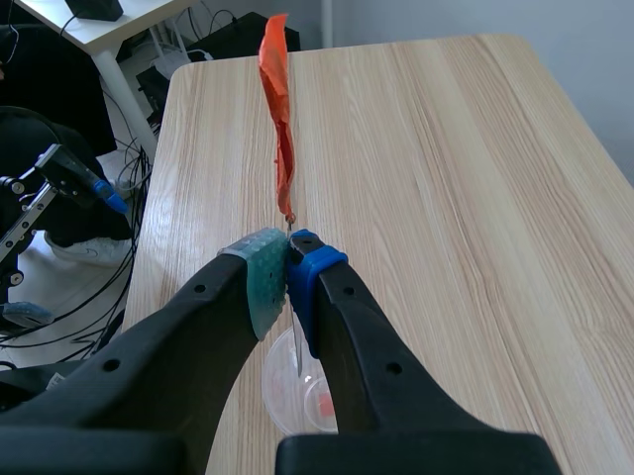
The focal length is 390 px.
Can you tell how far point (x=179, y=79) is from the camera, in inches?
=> 25.5
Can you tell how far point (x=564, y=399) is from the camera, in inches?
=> 13.5
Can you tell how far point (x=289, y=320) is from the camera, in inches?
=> 15.5
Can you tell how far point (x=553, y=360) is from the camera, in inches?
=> 14.3
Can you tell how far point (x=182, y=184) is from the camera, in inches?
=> 20.2
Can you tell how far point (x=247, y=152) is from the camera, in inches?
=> 21.3
